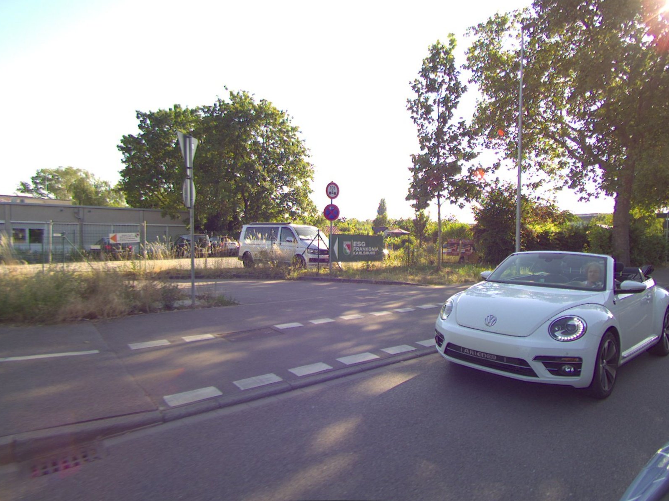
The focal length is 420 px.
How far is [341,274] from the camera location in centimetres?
1426

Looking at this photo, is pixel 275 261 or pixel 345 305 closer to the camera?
pixel 345 305

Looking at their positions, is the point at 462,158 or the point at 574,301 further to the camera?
the point at 462,158

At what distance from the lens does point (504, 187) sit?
2291 cm

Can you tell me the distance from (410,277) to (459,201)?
12.9 feet

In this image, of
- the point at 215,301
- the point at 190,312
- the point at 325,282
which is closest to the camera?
the point at 190,312

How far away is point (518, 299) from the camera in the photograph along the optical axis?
447cm

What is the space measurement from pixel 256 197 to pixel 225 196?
3496 mm

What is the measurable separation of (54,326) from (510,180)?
21995mm

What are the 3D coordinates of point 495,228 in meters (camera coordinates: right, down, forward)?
(8.94, -1.15, 22.94)

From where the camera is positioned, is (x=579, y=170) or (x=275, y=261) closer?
(x=275, y=261)

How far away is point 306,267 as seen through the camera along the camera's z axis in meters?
15.0

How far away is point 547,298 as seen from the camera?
4323 mm

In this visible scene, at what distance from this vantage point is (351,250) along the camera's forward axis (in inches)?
620

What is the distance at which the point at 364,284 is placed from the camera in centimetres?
1235

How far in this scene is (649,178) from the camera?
3013cm

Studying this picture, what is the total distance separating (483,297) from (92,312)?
6.04 metres

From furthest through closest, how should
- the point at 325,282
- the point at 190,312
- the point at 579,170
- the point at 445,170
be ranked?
the point at 579,170, the point at 445,170, the point at 325,282, the point at 190,312

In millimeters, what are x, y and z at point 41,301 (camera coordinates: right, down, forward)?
(-4514, 760, 6446)

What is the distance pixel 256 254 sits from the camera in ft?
51.3

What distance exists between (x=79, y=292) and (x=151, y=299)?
4.91ft

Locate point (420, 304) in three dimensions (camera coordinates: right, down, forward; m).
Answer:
(1.88, 1.13, 9.02)

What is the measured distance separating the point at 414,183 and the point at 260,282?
261 inches
